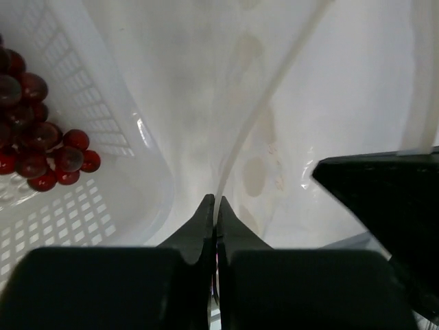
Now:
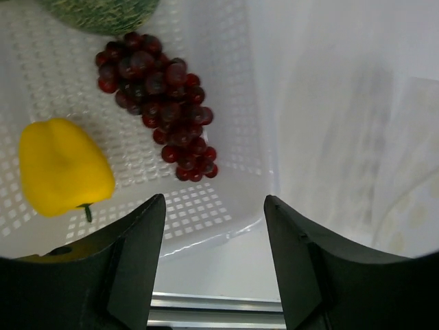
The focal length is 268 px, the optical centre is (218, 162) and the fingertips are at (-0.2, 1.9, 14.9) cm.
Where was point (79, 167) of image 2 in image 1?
out of view
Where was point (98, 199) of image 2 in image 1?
out of view
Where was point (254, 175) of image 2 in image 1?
[130, 157]
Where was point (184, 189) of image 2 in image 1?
[57, 199]
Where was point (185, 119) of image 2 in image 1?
out of view
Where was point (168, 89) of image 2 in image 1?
out of view
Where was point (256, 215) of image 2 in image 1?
[147, 217]
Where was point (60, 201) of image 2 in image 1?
out of view
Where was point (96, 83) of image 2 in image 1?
out of view
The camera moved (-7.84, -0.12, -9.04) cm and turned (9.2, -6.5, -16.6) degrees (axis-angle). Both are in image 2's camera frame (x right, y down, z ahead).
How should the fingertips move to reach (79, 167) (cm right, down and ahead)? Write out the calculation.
Match in image 1: out of view, so can't triangulate
Estimated depth ≈ 25.0 cm
Right of the camera = (x - centre x) × depth / focal length = (79 - 218) × 25.0 / 268 = -13.0 cm
Down from the camera = (y - centre y) × depth / focal length = (167 - 162) × 25.0 / 268 = 0.5 cm
Offset = (right, down, depth) - fingertips = (-13.0, 0.5, 25.0) - (-0.2, 1.9, 14.9) = (-12.8, -1.4, 10.1) cm
If I closed now, would that point be between the fingertips? no
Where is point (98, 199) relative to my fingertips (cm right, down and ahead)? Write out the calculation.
Match in image 1: out of view, so can't triangulate
Estimated depth ≈ 25.7 cm
Right of the camera = (x - centre x) × depth / focal length = (98 - 218) × 25.7 / 268 = -11.5 cm
Down from the camera = (y - centre y) × depth / focal length = (199 - 162) × 25.7 / 268 = 3.5 cm
Offset = (right, down, depth) - fingertips = (-11.5, 3.5, 25.7) - (-0.2, 1.9, 14.9) = (-11.3, 1.6, 10.8) cm
If I closed now, would that point be between the fingertips? no
